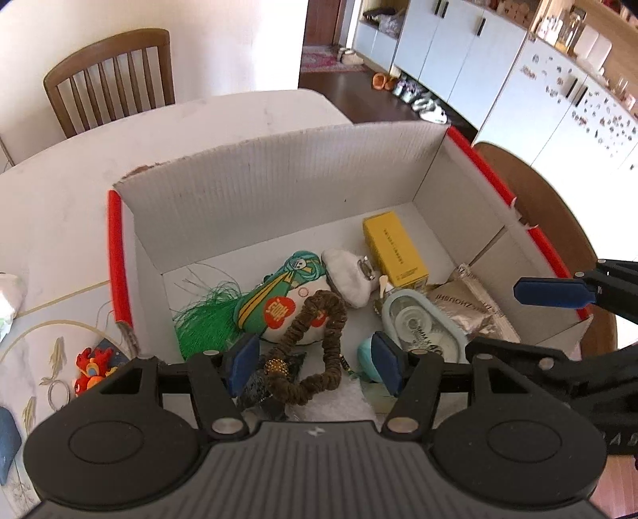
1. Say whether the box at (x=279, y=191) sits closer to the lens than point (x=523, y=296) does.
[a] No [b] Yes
[a] No
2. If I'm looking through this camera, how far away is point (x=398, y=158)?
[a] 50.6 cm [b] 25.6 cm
[b] 25.6 cm
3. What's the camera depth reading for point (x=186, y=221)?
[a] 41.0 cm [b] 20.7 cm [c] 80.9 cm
[b] 20.7 cm
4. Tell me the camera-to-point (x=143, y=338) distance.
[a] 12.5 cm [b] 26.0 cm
[a] 12.5 cm
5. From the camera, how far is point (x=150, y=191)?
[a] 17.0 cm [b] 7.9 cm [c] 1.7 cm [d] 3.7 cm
[a] 17.0 cm
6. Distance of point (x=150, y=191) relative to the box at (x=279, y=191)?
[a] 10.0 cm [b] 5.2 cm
[a] 10.0 cm
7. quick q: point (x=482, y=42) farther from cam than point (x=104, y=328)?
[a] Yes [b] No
[a] Yes
